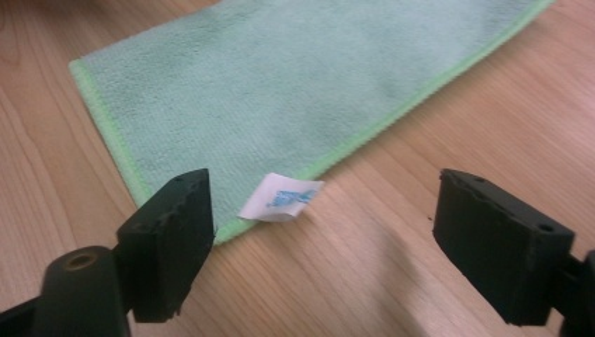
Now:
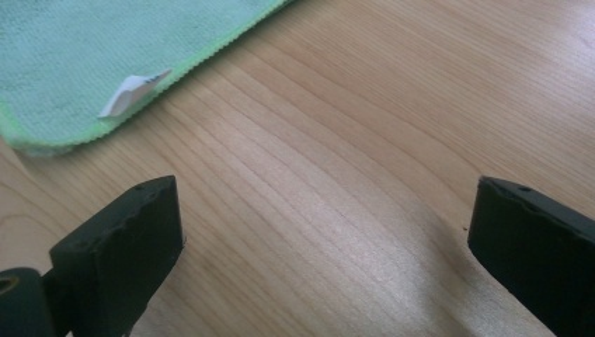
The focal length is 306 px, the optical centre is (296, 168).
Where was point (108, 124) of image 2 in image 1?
[246, 222]
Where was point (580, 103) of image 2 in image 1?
out of view
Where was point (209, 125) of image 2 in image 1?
[347, 234]
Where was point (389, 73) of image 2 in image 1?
[534, 196]
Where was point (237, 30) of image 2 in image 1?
[377, 128]
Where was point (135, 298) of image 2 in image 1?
on the gripper
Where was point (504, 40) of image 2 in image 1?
out of view
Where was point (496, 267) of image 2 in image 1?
on the gripper
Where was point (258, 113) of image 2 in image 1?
[397, 226]
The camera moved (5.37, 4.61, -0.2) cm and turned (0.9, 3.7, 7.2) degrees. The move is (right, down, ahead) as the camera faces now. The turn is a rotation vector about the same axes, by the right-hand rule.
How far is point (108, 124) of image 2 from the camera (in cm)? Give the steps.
Match in image 1: (246, 222)
Lens distortion: small
Without the rotation = (246, 222) rotated by (-0.9, -3.7, -7.2) degrees = (233, 235)
Disparity in x = 233 - 108 = 125 px
Pixels from centre = 233 - 296 = -63 px
Depth = (focal length · move right - pixels from centre · move ahead) / disparity = (306 · 5.37 - (-63) · (-0.2)) / 125 = (1643.22 - 12.6) / 125 = 1630.62 / 125 = 13.0 cm
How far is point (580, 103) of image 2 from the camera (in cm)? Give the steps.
Match in image 1: out of view, so can't triangulate
Estimated depth ≈ 13.1 cm
